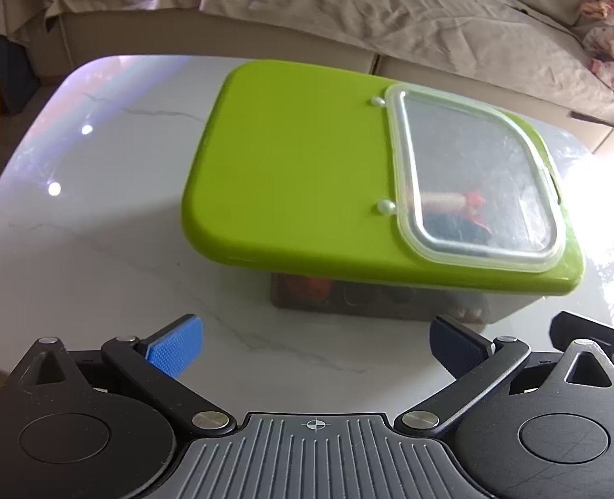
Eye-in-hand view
In camera coordinates, the point at (159, 25) has a depth of 854 mm.
The z-distance from the camera to the point at (554, 282) is 267 mm.
The point at (110, 178) and the point at (159, 25) sit about 738 mm from each other.
Seen from the camera, the point at (110, 178) lies at a depth of 427 mm.
The point at (70, 179) sits 416 mm from the camera.
